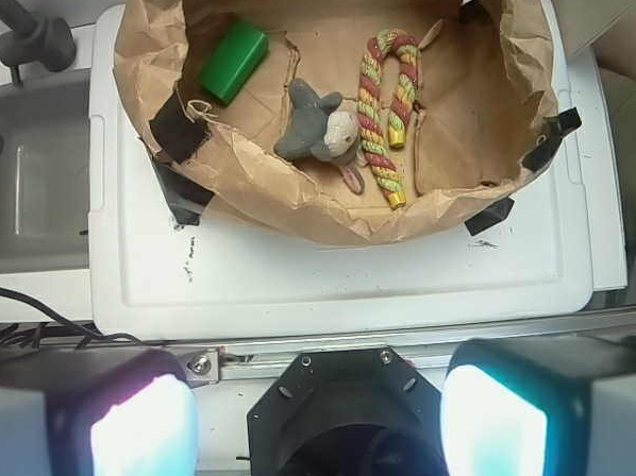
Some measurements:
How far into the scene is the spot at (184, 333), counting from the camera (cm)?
26.9 centimeters.
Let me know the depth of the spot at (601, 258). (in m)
0.293 meters.
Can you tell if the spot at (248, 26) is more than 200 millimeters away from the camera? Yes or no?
Yes
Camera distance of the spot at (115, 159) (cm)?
About 27.8 centimeters.
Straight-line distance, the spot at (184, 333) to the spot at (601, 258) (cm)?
My estimate is 35.6 centimeters.
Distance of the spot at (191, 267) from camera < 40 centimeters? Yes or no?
Yes
